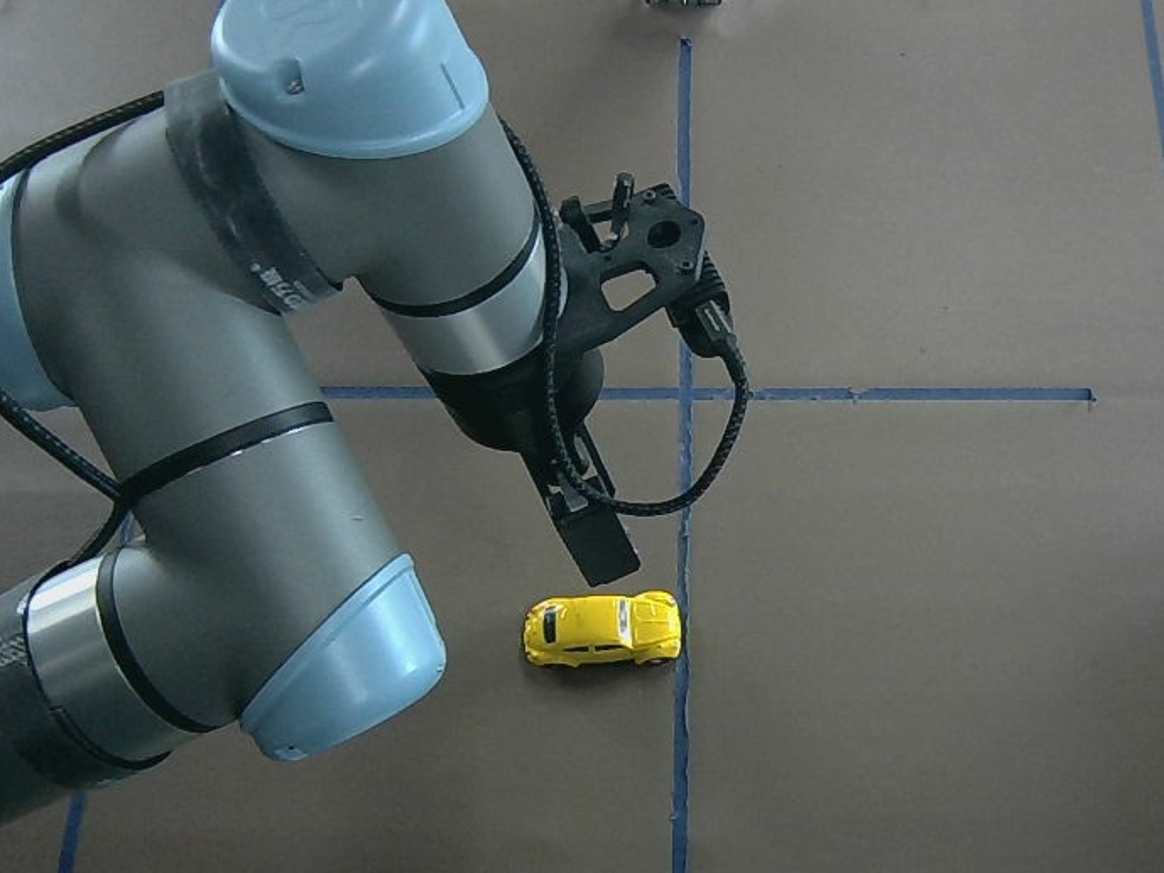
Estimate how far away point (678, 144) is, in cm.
97.8
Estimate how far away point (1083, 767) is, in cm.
79.9
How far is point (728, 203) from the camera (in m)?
0.96
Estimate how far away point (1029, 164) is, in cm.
97.8
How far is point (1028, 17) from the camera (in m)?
1.03
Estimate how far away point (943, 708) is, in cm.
81.7
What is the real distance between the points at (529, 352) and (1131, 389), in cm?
57.6
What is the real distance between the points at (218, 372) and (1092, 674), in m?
0.63
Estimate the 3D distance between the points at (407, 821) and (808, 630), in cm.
30.1
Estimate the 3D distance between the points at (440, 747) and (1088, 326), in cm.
58.3
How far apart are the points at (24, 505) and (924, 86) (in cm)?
78.4
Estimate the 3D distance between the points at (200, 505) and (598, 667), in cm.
45.2
